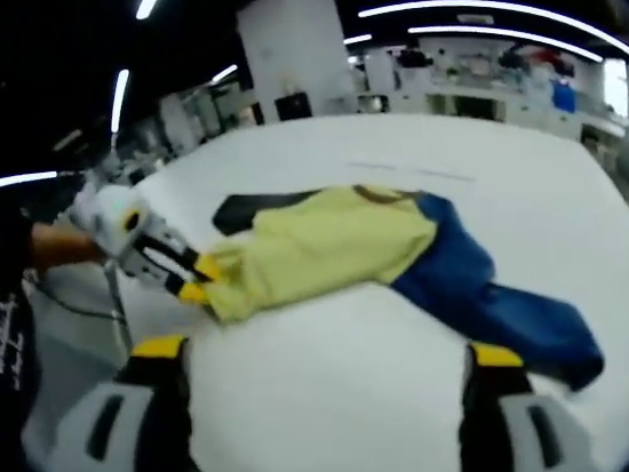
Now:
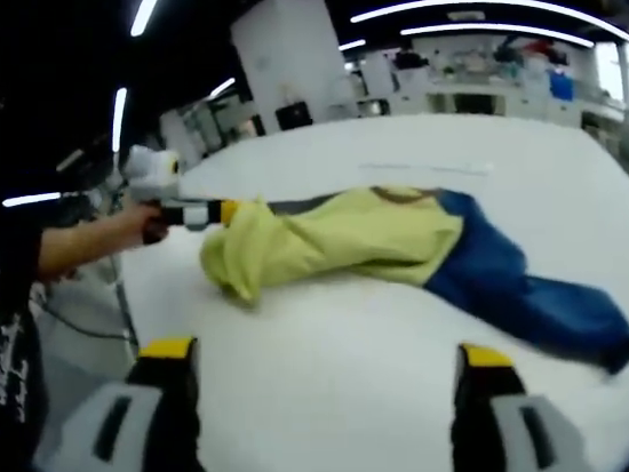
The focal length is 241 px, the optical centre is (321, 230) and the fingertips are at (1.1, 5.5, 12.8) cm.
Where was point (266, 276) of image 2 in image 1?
[250, 270]
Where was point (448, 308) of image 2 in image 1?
[416, 311]
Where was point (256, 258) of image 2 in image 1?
[241, 252]
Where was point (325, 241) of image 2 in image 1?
[305, 237]
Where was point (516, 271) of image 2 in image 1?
[482, 278]
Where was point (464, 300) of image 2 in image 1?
[428, 303]
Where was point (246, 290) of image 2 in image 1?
[232, 286]
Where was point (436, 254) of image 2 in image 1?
[407, 256]
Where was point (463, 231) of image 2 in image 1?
[436, 235]
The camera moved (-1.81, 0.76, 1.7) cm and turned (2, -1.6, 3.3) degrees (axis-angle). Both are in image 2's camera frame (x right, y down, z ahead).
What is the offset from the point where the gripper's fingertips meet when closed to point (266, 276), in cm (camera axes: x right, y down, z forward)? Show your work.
Same point in image 1: (250, 270)
Lens distortion: too large to triangulate
Estimated depth ≈ 28.4 cm
Right of the camera ≈ -6.7 cm
Down from the camera ≈ 5.6 cm
Offset = (right, down, depth) - fingertips = (-6.7, 5.6, 28.4) - (1.1, 5.5, 12.8) = (-7.8, 0.1, 15.6) cm
Would closing now pinch that exact spot? no
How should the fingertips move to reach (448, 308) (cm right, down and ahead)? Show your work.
Same point in image 1: (416, 311)
Lens distortion: too large to triangulate
Estimated depth ≈ 19.3 cm
Right of the camera ≈ 11.8 cm
Down from the camera ≈ 7.2 cm
Offset = (right, down, depth) - fingertips = (11.8, 7.2, 19.3) - (1.1, 5.5, 12.8) = (10.7, 1.7, 6.5) cm
Would closing now pinch that exact spot? no
